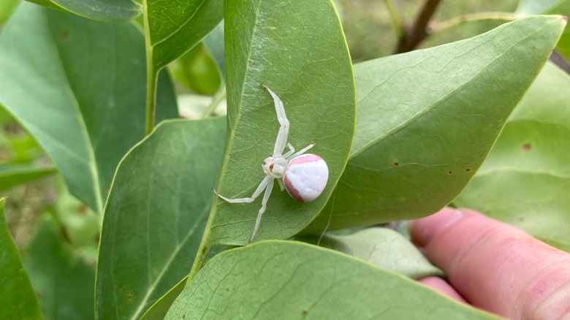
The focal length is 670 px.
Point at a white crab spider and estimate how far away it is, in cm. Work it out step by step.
Location: (287, 169)
Edge pixels: (251, 241), (280, 99)
Apparent size = √((280 − 251)² + (241 − 99)²) = 145 px
Actual size ≈ 2.5 cm
Depth = focal length × actual size ÷ apparent size = 670 × 2.5 ÷ 145 = 11.6 cm
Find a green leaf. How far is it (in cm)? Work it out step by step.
Location: (432, 121)
Edge pixels: (305, 231), (557, 16)
Apparent size = √((557 − 305)² + (231 − 16)²) = 331 px
Actual size ≈ 5.5 cm
Depth = focal length × actual size ÷ apparent size = 670 × 5.5 ÷ 331 = 11.1 cm
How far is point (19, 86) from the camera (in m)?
0.144
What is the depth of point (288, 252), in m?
0.088
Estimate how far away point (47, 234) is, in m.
0.179
